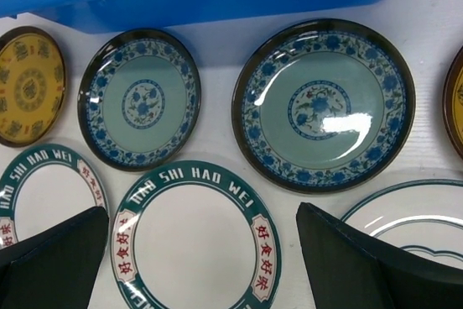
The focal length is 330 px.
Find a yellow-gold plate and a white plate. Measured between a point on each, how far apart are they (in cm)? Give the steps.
Yellow-gold plate: pixel (22, 78), depth: about 42.2 cm
White plate: pixel (428, 218), depth: about 26.4 cm
Difference across the image: about 44.6 cm
Depth difference = 42.2 - 26.4 = 15.8 cm
Distance = sqrt(difference across the image^2 + depth difference^2) = sqrt(44.6^2 + 15.8^2) = 47.3 cm
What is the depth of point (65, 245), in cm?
10.7
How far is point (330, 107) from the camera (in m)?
0.291
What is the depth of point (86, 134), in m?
0.369
